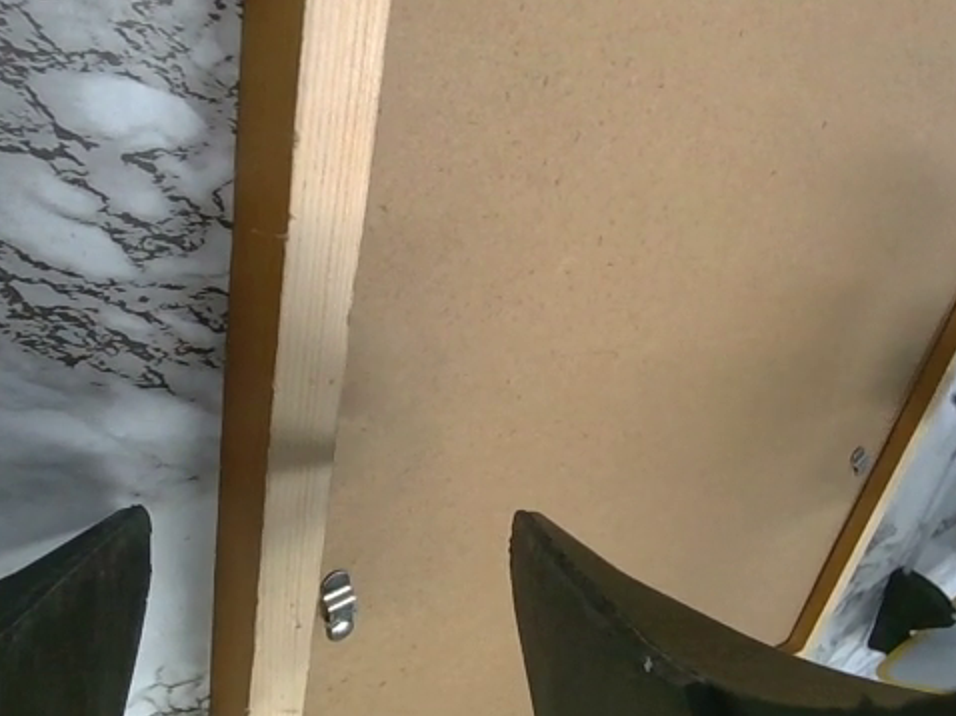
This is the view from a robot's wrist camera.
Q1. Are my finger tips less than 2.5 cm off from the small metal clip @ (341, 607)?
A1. No.

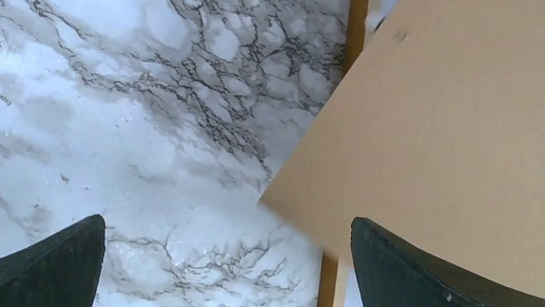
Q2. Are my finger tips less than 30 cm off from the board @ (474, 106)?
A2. Yes.

